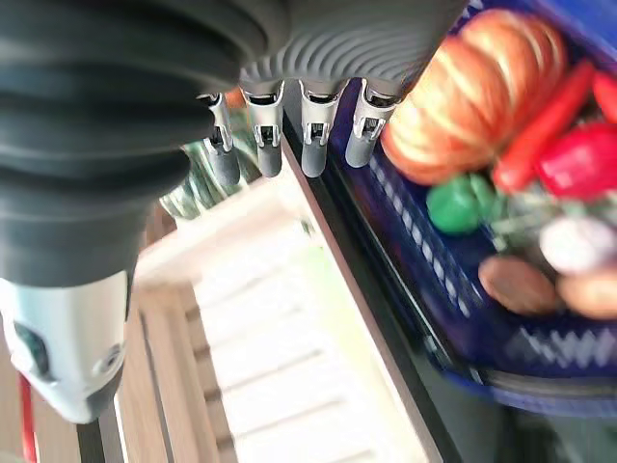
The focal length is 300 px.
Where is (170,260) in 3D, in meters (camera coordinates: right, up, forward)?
(-0.192, -0.022, 0.485)

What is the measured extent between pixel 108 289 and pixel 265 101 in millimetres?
98

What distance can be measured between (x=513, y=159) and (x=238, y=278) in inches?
17.68

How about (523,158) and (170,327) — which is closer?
(523,158)

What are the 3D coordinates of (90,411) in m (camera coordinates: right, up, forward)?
(-0.051, -0.041, 0.078)

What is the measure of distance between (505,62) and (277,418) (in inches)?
22.94

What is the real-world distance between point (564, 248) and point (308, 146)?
1.303 feet

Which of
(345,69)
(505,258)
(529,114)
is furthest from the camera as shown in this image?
(505,258)

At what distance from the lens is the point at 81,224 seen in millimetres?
52

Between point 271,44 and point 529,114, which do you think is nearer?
point 271,44

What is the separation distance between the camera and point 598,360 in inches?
12.36

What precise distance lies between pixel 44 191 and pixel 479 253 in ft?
1.745

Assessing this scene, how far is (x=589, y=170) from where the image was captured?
0.340 meters

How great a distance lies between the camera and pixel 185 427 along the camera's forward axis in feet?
1.609

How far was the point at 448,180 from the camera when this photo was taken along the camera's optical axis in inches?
17.51

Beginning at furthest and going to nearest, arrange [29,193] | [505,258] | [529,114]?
1. [505,258]
2. [529,114]
3. [29,193]

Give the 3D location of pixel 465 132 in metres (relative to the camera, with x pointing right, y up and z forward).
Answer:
(0.211, 0.139, 0.376)

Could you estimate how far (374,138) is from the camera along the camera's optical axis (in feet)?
0.512

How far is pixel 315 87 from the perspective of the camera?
0.119 metres

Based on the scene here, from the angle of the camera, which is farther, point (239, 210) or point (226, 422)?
point (226, 422)

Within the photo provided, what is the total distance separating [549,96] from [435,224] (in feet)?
0.649

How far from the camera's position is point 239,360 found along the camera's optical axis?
549mm

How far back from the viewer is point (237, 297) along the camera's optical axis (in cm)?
56.4
